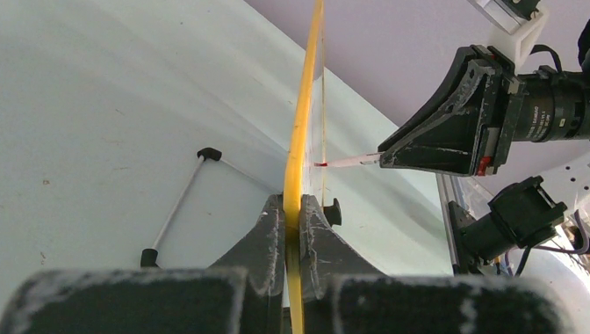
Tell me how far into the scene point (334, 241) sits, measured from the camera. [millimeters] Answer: Around 95 mm.
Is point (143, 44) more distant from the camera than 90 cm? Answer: No.
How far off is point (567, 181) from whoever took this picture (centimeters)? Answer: Around 51.0 cm.
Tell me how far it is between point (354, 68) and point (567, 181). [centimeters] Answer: Around 44.2 cm.
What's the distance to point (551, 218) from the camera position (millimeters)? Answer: Around 503 mm.
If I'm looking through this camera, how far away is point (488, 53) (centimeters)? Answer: Around 30.7 cm.
